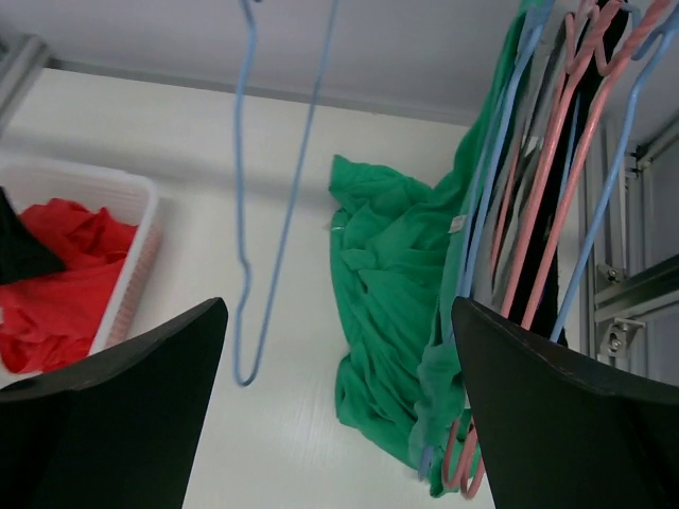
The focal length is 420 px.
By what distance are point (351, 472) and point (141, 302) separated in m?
0.379

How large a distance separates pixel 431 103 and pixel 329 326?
41.2cm

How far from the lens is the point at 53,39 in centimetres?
75.7

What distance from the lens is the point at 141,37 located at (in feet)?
2.306

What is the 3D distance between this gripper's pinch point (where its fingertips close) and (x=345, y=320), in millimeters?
431

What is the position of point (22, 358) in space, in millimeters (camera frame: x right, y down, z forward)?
(-429, 134, 552)

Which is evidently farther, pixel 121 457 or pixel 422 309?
pixel 422 309

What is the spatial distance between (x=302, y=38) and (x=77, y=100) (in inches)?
17.55

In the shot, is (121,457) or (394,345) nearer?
(121,457)

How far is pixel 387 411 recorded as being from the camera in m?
0.500

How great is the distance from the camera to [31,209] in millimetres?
552

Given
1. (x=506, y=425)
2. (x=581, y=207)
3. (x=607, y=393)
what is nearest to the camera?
(x=607, y=393)

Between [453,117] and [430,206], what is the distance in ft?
0.766

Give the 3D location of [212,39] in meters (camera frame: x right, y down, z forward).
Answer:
(-0.210, -0.361, 0.672)

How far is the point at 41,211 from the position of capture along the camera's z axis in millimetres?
542

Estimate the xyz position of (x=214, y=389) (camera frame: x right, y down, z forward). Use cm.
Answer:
(-17.0, 17.6, 55.8)

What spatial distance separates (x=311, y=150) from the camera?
68.6 cm

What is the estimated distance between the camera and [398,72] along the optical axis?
650 millimetres

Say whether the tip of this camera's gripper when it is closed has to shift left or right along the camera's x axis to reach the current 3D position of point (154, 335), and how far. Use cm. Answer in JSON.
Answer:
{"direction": "left", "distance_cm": 4.7}

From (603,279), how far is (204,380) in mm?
551

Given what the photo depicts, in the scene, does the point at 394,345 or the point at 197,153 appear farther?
the point at 197,153

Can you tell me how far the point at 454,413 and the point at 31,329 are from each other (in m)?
0.521

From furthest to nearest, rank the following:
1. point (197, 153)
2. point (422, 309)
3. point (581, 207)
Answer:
point (197, 153)
point (581, 207)
point (422, 309)

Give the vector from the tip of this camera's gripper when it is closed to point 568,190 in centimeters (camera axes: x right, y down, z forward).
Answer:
(11.7, -5.3, 6.0)

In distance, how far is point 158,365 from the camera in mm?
97

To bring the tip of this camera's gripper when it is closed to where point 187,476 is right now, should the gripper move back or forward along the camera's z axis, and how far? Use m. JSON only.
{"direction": "back", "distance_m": 0.034}

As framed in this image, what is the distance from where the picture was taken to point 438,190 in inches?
22.29
